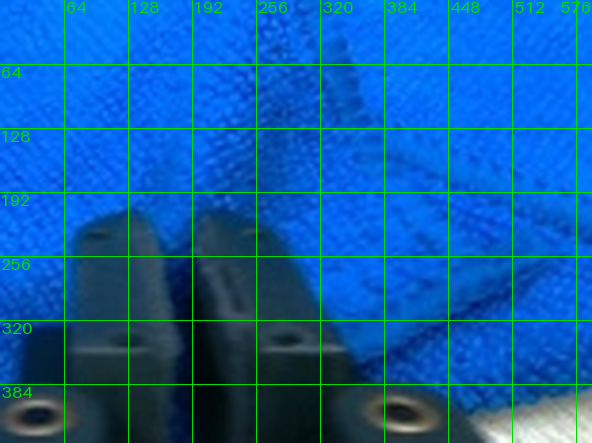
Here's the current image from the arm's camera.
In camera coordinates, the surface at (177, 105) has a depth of 11 centimeters.
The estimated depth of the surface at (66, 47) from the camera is 12 centimeters.
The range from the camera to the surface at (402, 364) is 10 centimeters.
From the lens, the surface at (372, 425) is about 7 centimeters away.
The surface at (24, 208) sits 10 centimeters from the camera.
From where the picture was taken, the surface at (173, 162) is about 11 centimeters away.
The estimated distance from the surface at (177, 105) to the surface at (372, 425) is 6 centimeters.
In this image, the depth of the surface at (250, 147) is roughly 11 centimeters.
